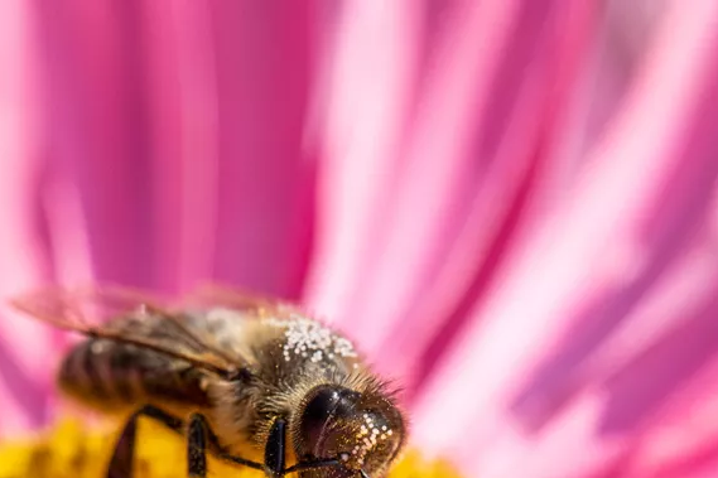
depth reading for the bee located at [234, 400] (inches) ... 4.0
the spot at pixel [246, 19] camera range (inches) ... 4.8
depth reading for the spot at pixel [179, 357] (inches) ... 4.0
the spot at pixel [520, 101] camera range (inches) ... 4.8
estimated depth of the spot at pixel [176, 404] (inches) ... 4.1
